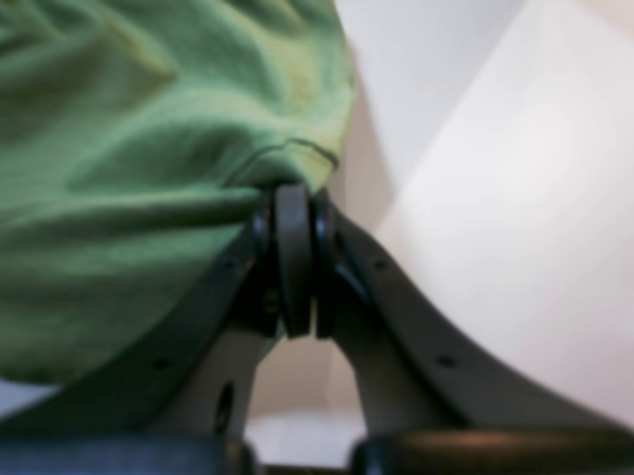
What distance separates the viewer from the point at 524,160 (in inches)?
10.27

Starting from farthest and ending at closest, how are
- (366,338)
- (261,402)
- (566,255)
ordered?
(566,255)
(261,402)
(366,338)

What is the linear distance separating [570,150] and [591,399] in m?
0.180

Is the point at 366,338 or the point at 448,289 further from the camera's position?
the point at 448,289

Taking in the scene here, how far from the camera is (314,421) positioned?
0.677 ft

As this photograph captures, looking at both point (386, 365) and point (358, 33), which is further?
point (358, 33)

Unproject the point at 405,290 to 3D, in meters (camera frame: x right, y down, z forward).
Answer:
(0.018, 0.011, 0.076)

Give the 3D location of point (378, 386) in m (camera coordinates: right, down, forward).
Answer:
(0.013, 0.031, 0.076)

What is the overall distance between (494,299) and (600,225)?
111mm

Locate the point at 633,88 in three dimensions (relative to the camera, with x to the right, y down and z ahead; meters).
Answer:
(0.258, -0.122, 0.299)

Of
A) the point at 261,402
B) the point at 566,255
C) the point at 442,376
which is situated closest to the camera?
the point at 442,376

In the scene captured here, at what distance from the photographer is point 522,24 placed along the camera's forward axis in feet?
0.894

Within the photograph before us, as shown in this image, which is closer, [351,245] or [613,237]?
[351,245]

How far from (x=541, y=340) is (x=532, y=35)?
22.3cm

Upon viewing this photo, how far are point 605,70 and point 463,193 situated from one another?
0.574ft

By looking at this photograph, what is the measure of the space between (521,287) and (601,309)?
0.240ft

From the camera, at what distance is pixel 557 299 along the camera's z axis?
258mm

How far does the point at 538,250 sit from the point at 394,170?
12.0 centimetres

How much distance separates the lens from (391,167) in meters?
0.232

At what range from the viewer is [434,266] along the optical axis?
234 mm

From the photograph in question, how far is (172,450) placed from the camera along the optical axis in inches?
1.41

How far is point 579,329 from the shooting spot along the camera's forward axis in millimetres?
261

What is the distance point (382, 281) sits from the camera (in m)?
0.078
